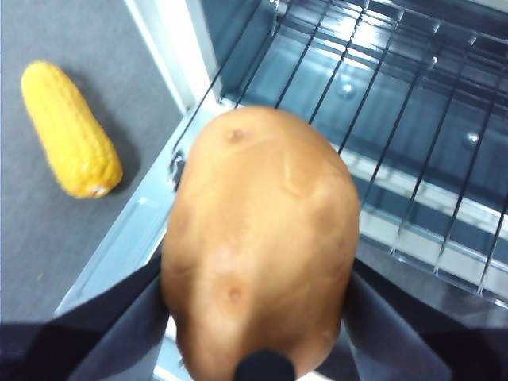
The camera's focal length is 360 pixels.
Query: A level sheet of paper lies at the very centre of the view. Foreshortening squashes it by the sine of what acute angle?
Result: 72 degrees
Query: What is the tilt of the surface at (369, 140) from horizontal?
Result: 5 degrees
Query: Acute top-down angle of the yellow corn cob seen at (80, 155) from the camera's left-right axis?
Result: 60 degrees
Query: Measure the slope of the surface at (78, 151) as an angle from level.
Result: 5 degrees
